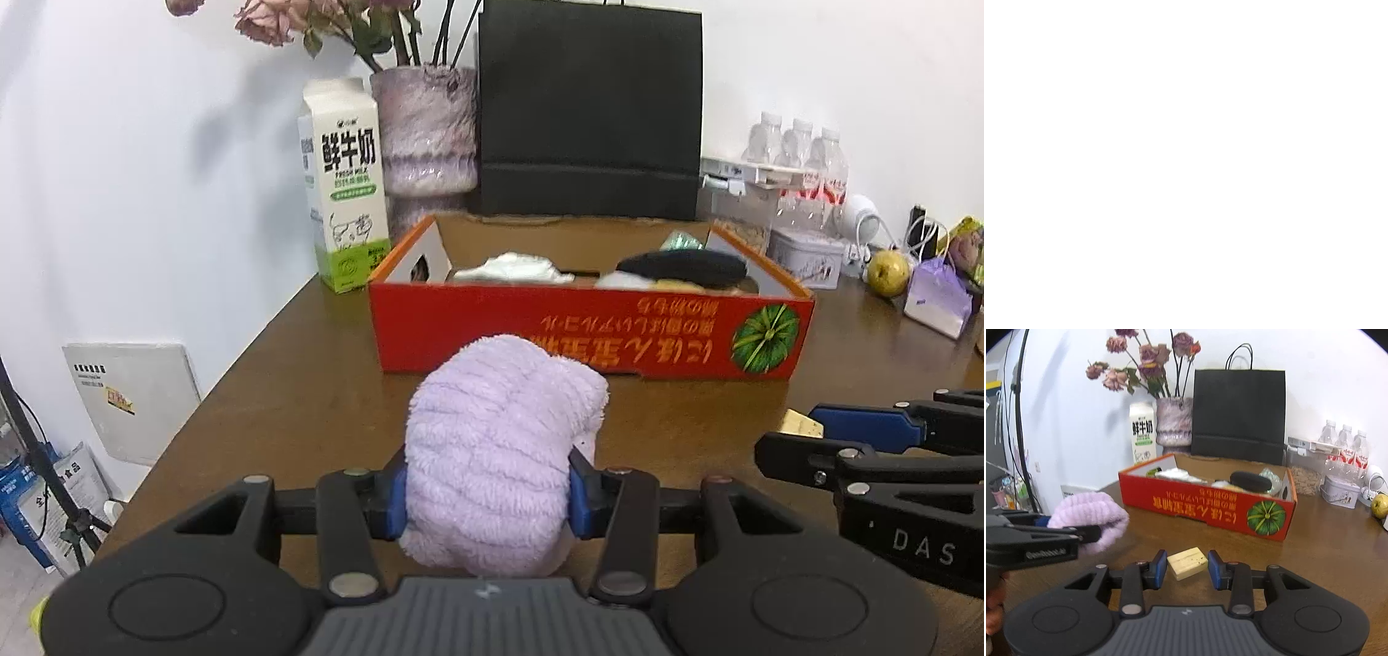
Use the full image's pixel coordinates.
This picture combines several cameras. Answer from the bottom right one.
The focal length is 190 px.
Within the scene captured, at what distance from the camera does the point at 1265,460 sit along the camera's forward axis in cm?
44.2

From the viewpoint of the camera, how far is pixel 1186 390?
1.754 ft

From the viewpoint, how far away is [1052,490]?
112.2 cm

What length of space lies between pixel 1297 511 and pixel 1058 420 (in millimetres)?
1229

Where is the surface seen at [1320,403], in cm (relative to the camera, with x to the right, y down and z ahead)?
(40.6, -33.0, 39.3)

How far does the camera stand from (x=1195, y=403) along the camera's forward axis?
0.456m

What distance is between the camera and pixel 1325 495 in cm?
40.8

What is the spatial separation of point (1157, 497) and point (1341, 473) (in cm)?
53.2

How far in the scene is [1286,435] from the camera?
1.602 feet

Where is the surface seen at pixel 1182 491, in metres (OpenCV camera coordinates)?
(-0.010, -0.031, 0.302)

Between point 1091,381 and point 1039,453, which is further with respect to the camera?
point 1039,453

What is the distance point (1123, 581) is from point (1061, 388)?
46.74 inches

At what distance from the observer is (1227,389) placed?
40.8 cm

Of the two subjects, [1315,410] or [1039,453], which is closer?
[1315,410]

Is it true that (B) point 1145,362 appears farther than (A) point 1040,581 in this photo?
Yes

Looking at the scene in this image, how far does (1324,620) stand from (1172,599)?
0.545 feet

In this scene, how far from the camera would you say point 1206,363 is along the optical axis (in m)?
0.472
